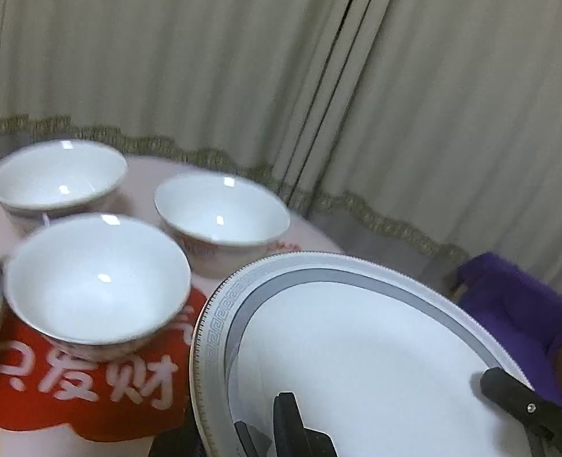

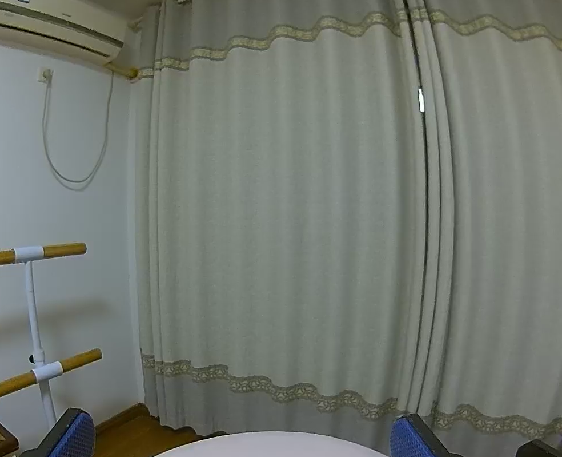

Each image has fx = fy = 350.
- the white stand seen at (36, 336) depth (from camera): 1.059 meters
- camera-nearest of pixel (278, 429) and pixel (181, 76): pixel (278, 429)
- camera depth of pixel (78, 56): 1.520 meters
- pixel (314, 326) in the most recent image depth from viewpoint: 1.387 meters
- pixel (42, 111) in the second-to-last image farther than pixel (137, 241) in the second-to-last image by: 0.955 meters
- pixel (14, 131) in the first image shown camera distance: 1.286 meters
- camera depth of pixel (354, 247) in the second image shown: 1.321 meters
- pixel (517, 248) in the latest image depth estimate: 1.074 meters
